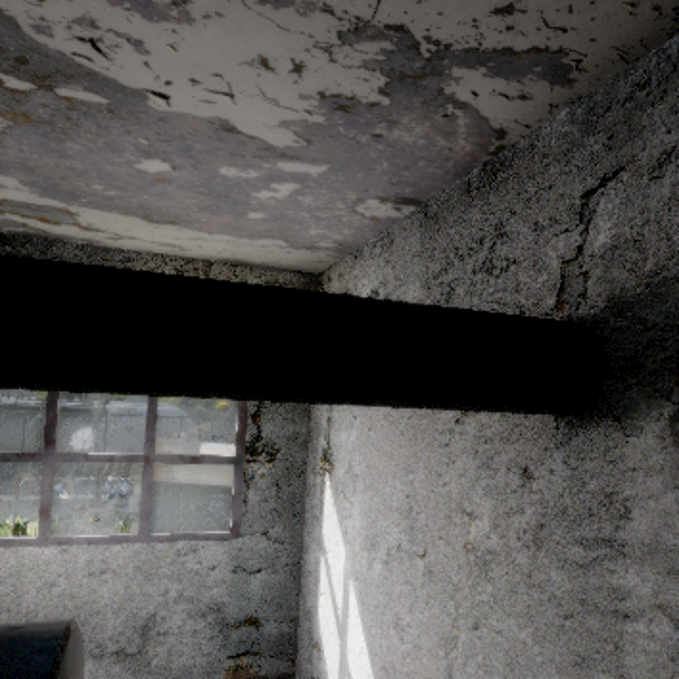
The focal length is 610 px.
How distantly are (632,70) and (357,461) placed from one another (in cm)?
530

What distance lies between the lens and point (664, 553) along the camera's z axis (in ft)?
9.40

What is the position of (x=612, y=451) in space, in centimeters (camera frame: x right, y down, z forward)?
(156, 64, 330)

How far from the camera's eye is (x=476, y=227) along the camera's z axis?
5.12m

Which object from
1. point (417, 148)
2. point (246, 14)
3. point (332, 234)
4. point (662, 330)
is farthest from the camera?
point (332, 234)

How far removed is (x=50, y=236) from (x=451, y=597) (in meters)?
7.31

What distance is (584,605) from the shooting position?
3.38 meters

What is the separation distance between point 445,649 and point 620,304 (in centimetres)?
330

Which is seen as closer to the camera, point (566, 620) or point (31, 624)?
point (31, 624)

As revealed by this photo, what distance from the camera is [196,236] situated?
8403 millimetres

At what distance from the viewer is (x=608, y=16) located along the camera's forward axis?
122 inches

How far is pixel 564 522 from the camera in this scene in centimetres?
363

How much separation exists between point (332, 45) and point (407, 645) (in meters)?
5.09

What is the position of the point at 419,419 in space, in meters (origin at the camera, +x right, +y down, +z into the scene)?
(0.80, 0.79, 5.89)

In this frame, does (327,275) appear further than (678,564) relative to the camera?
Yes

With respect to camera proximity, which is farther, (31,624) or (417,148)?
(417,148)

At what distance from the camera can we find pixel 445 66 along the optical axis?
3.72 meters

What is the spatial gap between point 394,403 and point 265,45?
7.19ft

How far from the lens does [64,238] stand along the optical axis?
9118 mm

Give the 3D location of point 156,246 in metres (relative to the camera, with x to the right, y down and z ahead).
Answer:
(-2.54, -1.28, 9.15)

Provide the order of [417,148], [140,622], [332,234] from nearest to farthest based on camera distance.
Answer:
1. [417,148]
2. [332,234]
3. [140,622]

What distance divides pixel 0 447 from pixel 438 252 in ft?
81.8

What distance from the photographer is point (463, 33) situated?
3.39 m
